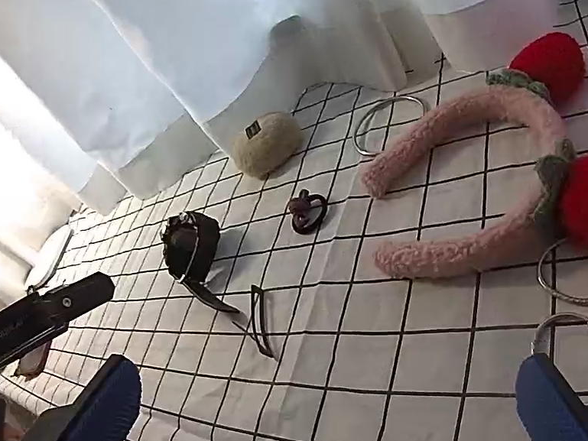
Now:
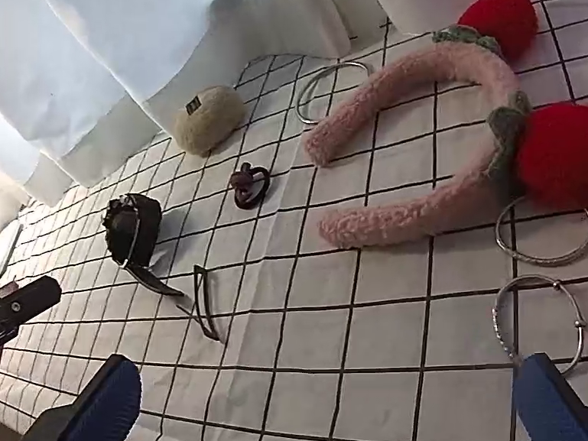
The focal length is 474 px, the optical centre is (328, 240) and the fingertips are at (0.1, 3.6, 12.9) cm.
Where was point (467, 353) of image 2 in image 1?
[505, 382]
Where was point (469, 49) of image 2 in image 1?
[520, 94]
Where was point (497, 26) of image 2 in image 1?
[547, 71]
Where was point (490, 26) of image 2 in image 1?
[540, 71]
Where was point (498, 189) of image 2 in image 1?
[542, 233]
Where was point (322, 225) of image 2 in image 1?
[377, 255]
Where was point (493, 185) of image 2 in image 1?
[538, 228]
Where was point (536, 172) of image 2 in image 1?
[578, 218]
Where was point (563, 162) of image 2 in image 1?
out of view
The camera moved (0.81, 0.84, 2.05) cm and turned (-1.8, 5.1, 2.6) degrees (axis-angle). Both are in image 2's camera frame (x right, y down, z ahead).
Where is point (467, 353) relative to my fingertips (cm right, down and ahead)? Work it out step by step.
Match in image 1: (505, 382)
Lens distortion: too large to triangulate
Depth by eye ≈ 21.3 cm
Right of the camera ≈ 6.5 cm
Down from the camera ≈ 5.4 cm
Offset = (right, down, depth) - fingertips = (6.5, 5.4, 21.3) - (0.1, 3.6, 12.9) = (6.4, 1.8, 8.4) cm
Would the fingertips close on that exact spot? no
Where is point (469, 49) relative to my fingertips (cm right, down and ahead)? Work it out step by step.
Match in image 1: (520, 94)
Lens distortion: too large to triangulate
Depth by eye ≈ 27.0 cm
Right of the camera ≈ 8.8 cm
Down from the camera ≈ -12.0 cm
Offset = (right, down, depth) - fingertips = (8.8, -12.0, 27.0) - (0.1, 3.6, 12.9) = (8.7, -15.6, 14.1) cm
Would the fingertips close on that exact spot? no
